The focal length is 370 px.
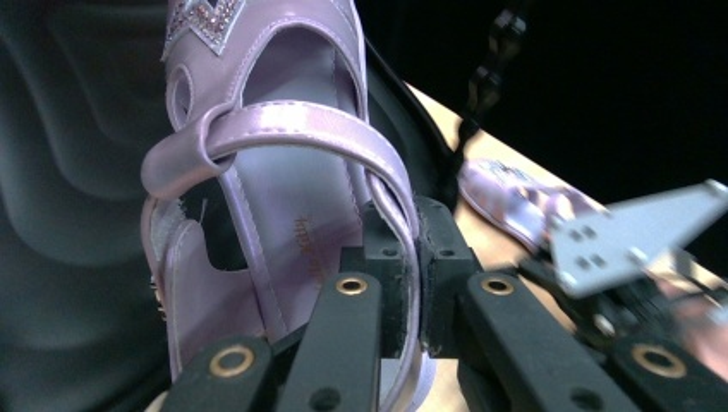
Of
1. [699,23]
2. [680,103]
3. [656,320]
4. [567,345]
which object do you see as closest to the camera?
[567,345]

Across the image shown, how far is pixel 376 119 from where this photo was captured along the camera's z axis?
0.250 metres

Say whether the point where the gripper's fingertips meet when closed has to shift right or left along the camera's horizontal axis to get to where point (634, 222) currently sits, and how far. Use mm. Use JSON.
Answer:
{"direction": "right", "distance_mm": 141}

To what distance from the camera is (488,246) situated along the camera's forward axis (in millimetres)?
367

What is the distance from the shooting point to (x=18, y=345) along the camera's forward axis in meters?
0.129

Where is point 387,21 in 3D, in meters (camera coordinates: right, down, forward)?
(0.077, -0.621, 1.247)

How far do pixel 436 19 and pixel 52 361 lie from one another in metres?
1.232

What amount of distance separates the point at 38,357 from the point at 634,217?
281 millimetres

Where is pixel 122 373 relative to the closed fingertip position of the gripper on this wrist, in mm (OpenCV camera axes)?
(-97, 53, 21)

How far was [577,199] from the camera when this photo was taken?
370 millimetres

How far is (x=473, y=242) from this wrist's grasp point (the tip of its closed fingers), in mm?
273

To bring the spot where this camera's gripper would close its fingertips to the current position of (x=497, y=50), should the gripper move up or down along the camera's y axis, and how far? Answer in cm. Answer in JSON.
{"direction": "up", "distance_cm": 8.7}

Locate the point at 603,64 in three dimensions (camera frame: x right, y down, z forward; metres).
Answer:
(0.554, -0.329, 0.855)

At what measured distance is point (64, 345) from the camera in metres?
0.134

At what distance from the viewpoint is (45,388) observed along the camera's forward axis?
0.416ft

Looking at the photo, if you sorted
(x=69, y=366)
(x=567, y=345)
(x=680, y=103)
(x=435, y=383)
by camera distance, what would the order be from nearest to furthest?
(x=567, y=345) < (x=69, y=366) < (x=435, y=383) < (x=680, y=103)

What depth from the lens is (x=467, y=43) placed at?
1105 millimetres

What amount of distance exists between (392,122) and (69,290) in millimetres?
195

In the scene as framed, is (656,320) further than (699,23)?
No

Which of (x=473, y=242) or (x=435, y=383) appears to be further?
(x=473, y=242)

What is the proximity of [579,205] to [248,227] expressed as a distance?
1.156 ft

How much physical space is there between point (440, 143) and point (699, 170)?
34.66 inches

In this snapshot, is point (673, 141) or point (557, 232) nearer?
point (557, 232)

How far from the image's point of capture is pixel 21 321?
0.133 metres

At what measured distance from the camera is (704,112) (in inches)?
30.20

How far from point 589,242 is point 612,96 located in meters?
0.843

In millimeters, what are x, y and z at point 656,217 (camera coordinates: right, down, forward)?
(160, 6, 203)
